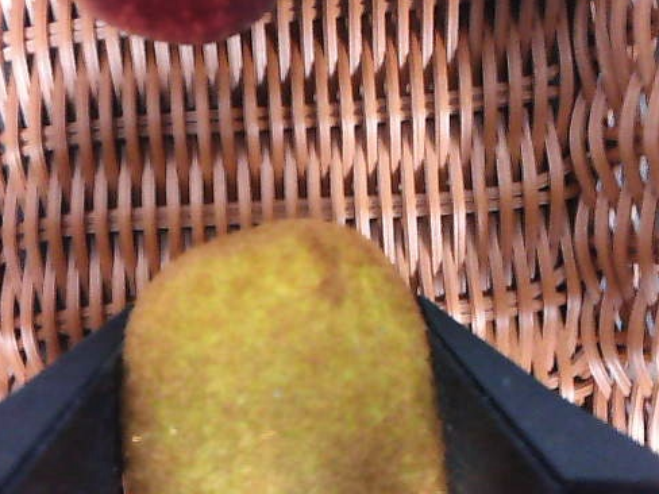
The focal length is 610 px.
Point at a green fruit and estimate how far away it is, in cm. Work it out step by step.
Location: (280, 366)
Edges: (124, 357), (428, 357)
Size in pixels = 428 - 124 = 304 px
True size ~ 4.7 cm
Depth = focal length * true size / size in pixels = 610 * 4.7 / 304 = 9.4 cm
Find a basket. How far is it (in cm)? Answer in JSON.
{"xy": [471, 92], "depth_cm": 13.3}
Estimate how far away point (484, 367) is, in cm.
9.1
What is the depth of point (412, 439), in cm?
8.9
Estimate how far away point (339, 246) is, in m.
0.098
